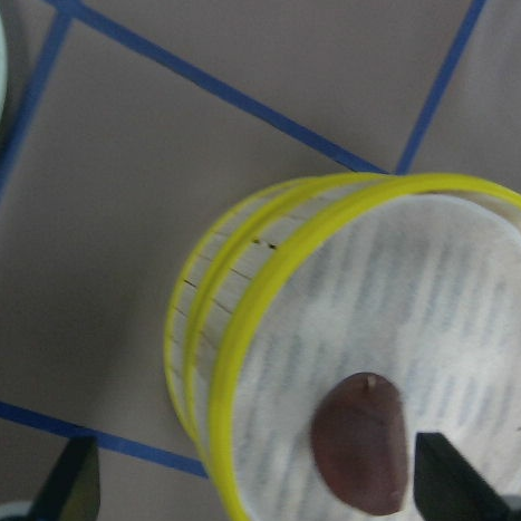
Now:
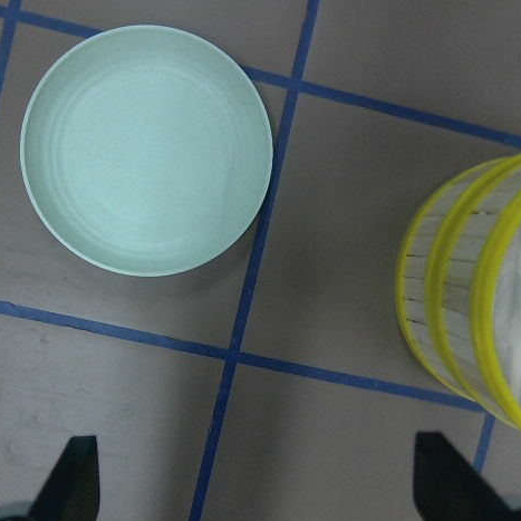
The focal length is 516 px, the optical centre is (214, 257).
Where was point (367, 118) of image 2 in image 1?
[169, 83]
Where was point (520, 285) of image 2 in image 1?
[301, 352]
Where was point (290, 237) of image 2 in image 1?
[29, 224]
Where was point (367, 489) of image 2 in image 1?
out of view
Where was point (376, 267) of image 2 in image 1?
[146, 287]
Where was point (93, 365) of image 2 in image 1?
out of view
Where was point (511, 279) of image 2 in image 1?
[290, 342]
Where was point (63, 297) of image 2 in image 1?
out of view
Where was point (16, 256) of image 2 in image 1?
out of view
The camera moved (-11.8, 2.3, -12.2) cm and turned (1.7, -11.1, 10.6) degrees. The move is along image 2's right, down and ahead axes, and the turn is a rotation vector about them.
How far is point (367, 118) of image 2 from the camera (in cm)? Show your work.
In image 1: (169, 83)
Lens distortion: small
With the camera's turn undone = (169, 83) rotated by (-1.7, 11.1, -10.6) degrees = (239, 102)
Disparity in x = 239 - 367 = -128 px
Pixels from centre = 239 - 214 = 25 px
Depth = (focal length * move right - pixels from centre * move ahead) / disparity = (516 * (-11.8) - 25 * (-12.2)) / (-128) = (-6088.8 - (-305)) / (-128) = -5783.8 / (-128) = 45.2 cm
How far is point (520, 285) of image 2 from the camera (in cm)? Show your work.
In image 1: (301, 352)
Lens distortion: small
With the camera's turn undone = (301, 352) rotated by (-1.7, 11.1, -10.6) degrees = (428, 345)
Disparity in x = 428 - 520 = -92 px
Pixels from centre = 428 - 214 = 214 px
Depth = (focal length * move right - pixels from centre * move ahead) / disparity = (516 * (-11.8) - 214 * (-12.2)) / (-92) = (-6088.8 - (-2610.8)) / (-92) = -3478 / (-92) = 37.8 cm
